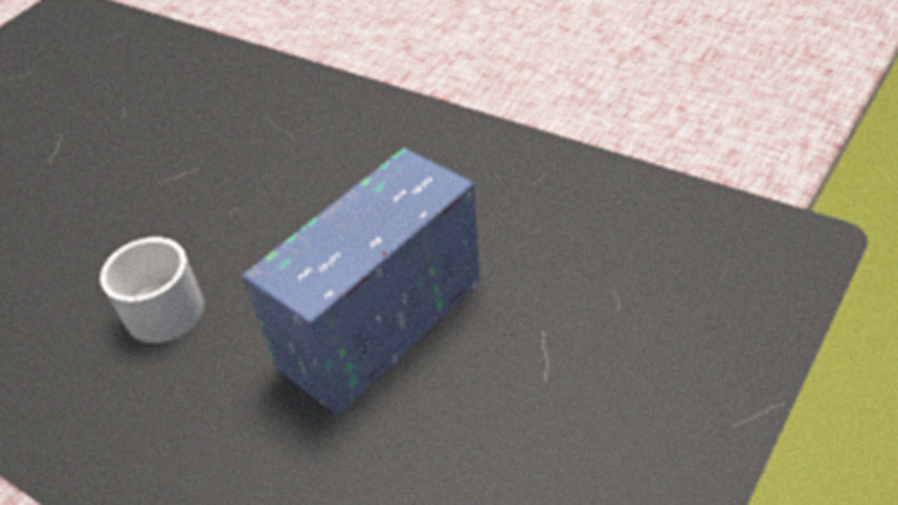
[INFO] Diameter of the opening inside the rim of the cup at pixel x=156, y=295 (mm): 42 millimetres
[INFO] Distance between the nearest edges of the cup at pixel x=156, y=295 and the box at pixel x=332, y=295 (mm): 62 millimetres
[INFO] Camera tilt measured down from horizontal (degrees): 45 deg
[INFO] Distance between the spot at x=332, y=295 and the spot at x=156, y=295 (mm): 119 millimetres
